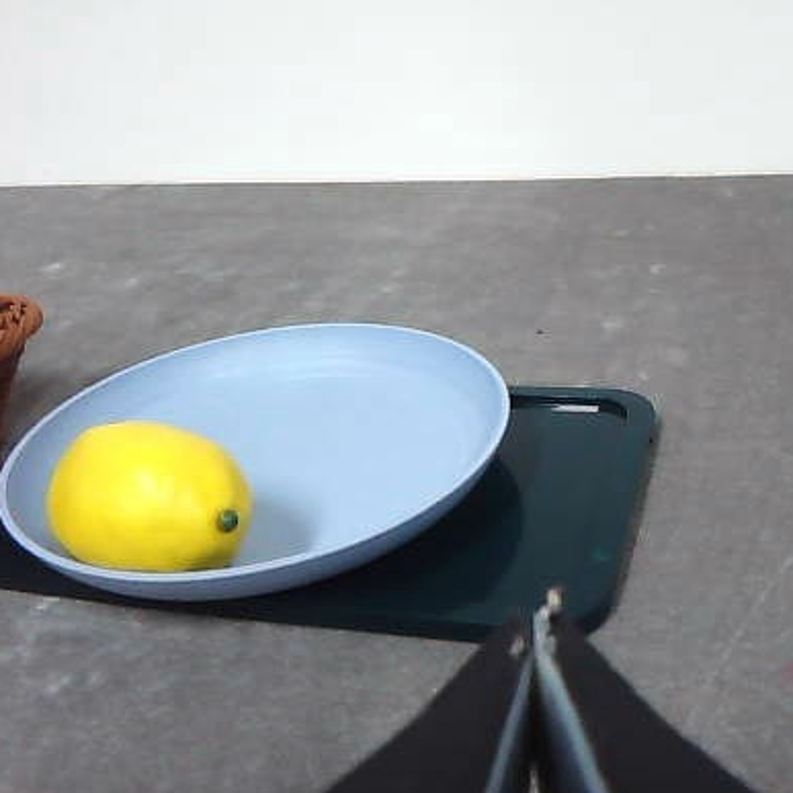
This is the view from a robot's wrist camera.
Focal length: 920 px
To put the lemon dead centre, is aiming the camera a bit more to the right the correct fix?
=> No
If the goal is to get the lemon farther from the photo's vertical midline, should I tap its right or left side?
=> Right
